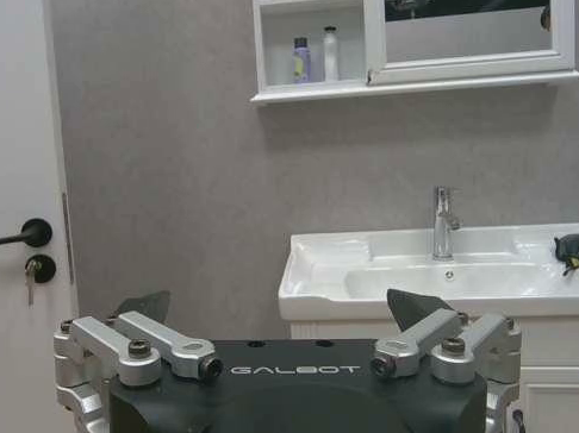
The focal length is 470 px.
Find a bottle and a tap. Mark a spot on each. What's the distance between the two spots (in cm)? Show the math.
Bottle: at (303, 61), depth ≈ 121.1 cm
Tap: at (446, 221), depth ≈ 119.0 cm
Difference across the image ≈ 55.0 cm
Depth difference = 121.1 - 119.0 = 2.1 cm
Straight-line distance = √(difference across the image² + depth difference²) = √(55.0² + 2.1²) = 55.0 cm
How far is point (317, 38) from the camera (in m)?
1.28
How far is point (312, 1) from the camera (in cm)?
119.7
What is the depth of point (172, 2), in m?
1.32
